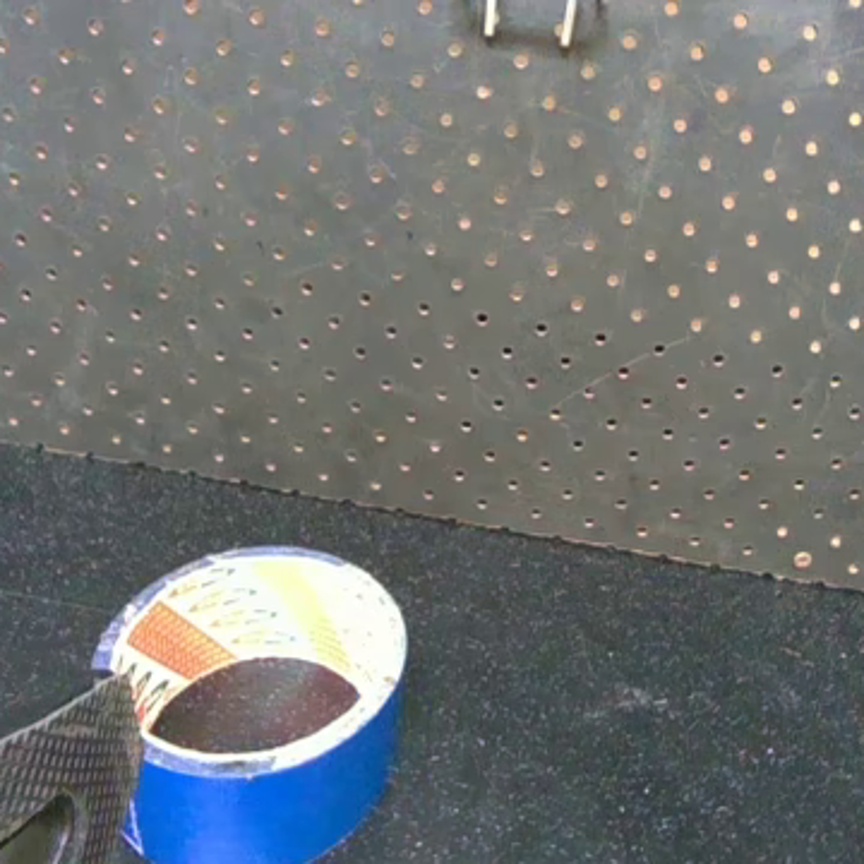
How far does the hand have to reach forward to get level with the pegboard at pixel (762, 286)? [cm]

24

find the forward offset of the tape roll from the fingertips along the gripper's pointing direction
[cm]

14

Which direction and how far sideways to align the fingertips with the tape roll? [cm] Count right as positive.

-9

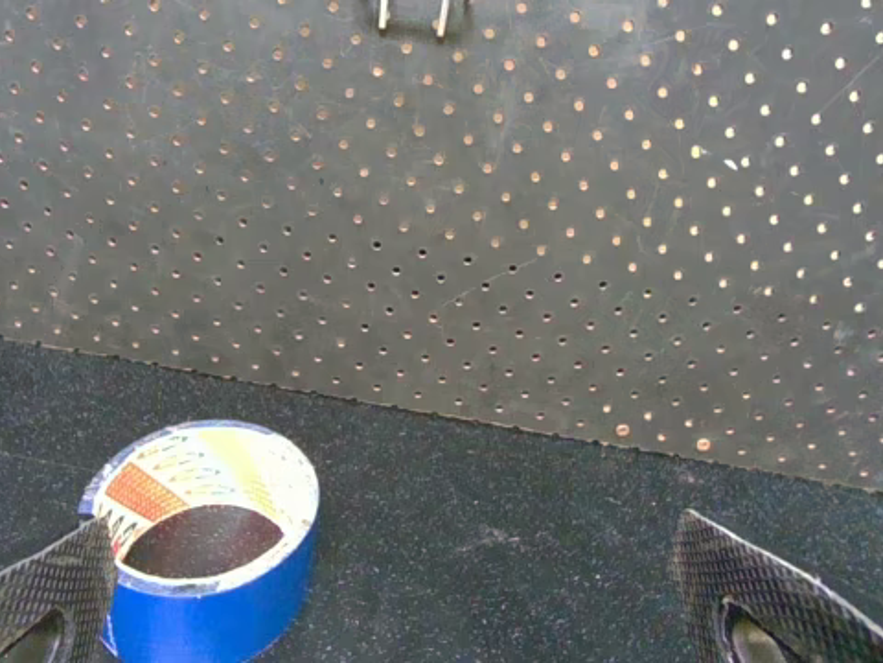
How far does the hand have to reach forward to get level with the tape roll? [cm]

14

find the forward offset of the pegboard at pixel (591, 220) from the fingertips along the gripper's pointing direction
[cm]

24

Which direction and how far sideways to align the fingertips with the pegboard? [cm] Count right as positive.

10

